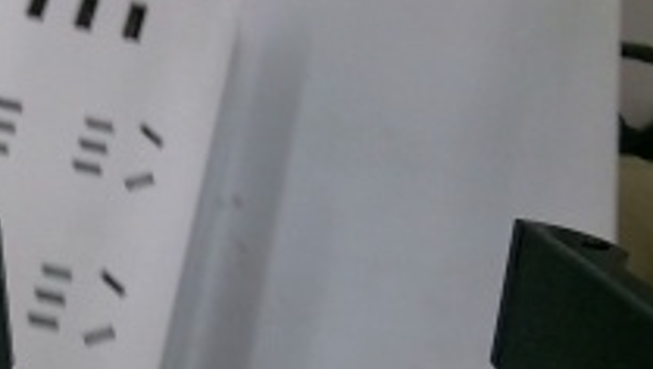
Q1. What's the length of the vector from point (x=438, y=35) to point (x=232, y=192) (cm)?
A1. About 9.4 cm apart.

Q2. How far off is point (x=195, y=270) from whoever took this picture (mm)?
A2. The camera is 198 mm from point (x=195, y=270).

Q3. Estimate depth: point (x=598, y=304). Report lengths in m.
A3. The depth is 0.092 m.

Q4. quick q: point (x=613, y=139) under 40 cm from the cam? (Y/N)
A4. Y.

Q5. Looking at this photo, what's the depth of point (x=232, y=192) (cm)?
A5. Estimated at 21.0 cm.

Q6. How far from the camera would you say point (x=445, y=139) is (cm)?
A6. The camera is 23.6 cm from point (x=445, y=139).

